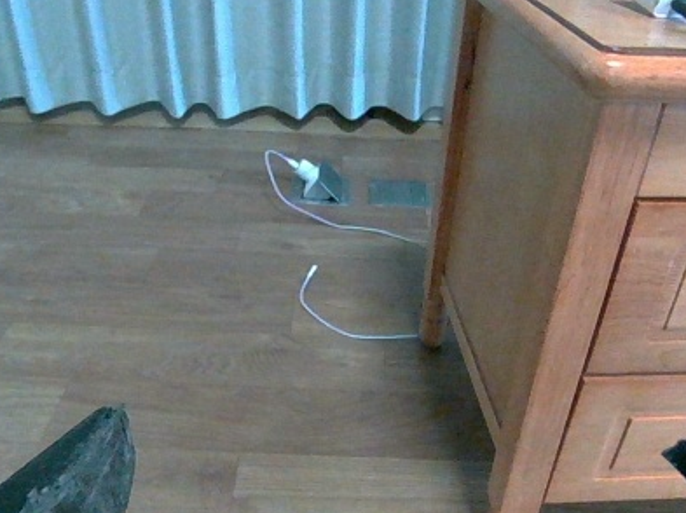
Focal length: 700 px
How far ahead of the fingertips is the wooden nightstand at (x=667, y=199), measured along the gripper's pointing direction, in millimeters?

341 millimeters

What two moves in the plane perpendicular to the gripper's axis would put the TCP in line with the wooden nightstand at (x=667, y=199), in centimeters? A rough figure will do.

right by 20 centimeters, then down by 10 centimeters

